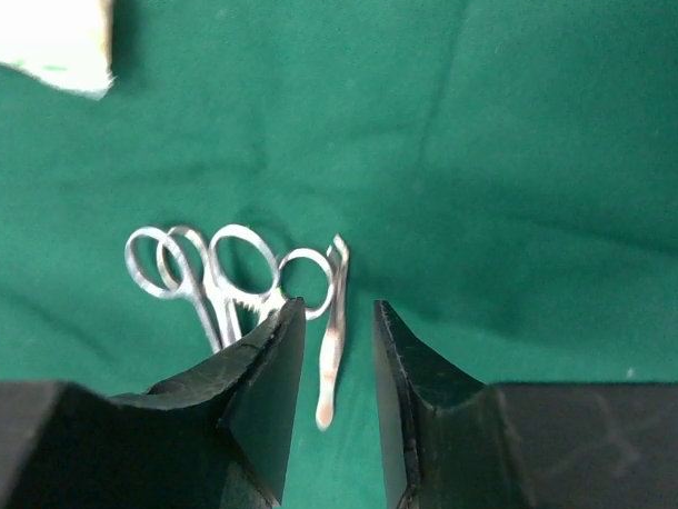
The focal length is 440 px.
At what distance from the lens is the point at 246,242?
168 mm

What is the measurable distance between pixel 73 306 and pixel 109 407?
203 millimetres

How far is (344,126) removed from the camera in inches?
5.46

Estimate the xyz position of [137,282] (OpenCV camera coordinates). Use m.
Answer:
(-0.084, 0.012, 0.185)

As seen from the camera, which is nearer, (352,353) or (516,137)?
(516,137)

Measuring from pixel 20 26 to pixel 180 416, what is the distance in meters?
0.145

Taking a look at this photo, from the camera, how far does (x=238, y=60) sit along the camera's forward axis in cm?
13.9

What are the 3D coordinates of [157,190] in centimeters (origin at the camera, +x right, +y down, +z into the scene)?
(-7.0, -2.5, 17.0)

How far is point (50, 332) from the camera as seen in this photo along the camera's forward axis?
0.750ft

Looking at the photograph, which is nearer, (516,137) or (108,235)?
(516,137)

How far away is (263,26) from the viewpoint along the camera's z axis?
5.21 inches

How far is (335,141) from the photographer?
142 mm

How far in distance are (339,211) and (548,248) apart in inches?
2.75

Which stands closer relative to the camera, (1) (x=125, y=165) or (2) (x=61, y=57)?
(2) (x=61, y=57)

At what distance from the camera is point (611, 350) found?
147mm

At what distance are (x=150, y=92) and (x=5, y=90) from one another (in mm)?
64

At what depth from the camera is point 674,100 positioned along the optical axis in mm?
112

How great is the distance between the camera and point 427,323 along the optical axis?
0.163 meters

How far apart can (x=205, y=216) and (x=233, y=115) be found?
0.137 ft

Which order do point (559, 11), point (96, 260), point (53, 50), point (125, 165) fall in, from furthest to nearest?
1. point (96, 260)
2. point (125, 165)
3. point (53, 50)
4. point (559, 11)

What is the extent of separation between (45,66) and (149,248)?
73mm

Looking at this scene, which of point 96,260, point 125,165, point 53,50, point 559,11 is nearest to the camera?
point 559,11

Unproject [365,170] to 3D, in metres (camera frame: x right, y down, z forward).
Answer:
(0.009, -0.027, 0.143)
